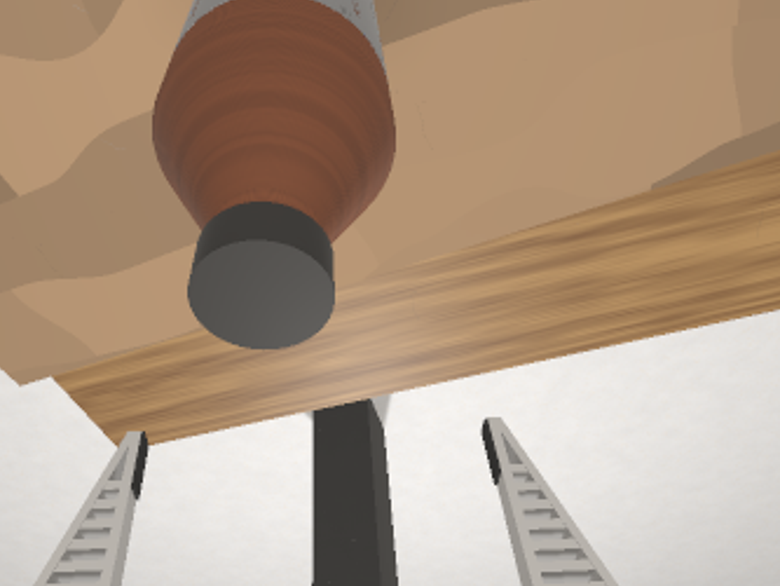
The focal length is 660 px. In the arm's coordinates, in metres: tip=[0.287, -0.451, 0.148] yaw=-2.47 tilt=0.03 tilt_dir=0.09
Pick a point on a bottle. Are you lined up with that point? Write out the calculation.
Bottle: at (275, 118)
Where the gripper would land: (316, 239)
Offset right in the picture ≈ -0.009 m
Offset up in the picture ≈ 0.050 m
Picture right, in the arm's axes = (cos(yaw), sin(yaw)) = (cos(-2.47), sin(-2.47)) = (-0.783, -0.622)
Picture up, in the arm's axes = (-sin(yaw), cos(yaw)) = (0.622, -0.783)
Move = offset right × picture right + offset up × picture up = -0.009 × (-0.783, -0.622) + 0.050 × (0.622, -0.783) = (0.038, -0.034) m
New position = tip + move = (0.287, -0.451) + (0.038, -0.034) = (0.325, -0.485) m
Distance to move = √(0.038² + (-0.034)²) = 0.051 m
Lined up (within 0.02 m)? 0.051 ≥ 0.02, so no
